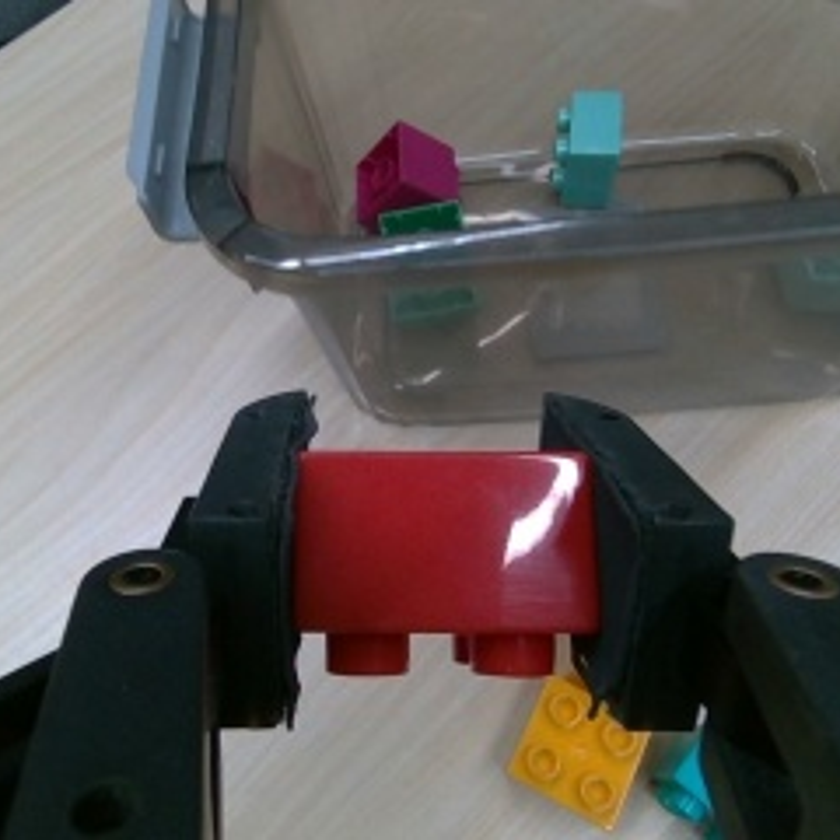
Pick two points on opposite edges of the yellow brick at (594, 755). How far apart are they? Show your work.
Actual size ≈ 3.0 cm
Opposite edges: (530, 723), (630, 773)
Size in pixels = √((630 − 530)² + (773 − 723)²) = 112 px
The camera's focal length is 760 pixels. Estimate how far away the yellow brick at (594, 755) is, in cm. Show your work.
Depth = focal length × actual size ÷ size in pixels = 760 × 3.0 ÷ 112 = 20.4 cm
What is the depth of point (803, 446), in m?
0.264
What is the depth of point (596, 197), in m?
0.309
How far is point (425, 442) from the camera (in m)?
0.284
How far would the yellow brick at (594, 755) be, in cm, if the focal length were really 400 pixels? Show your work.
Depth = focal length × actual size ÷ size in pixels = 400 × 3.0 ÷ 112 = 10.7 cm
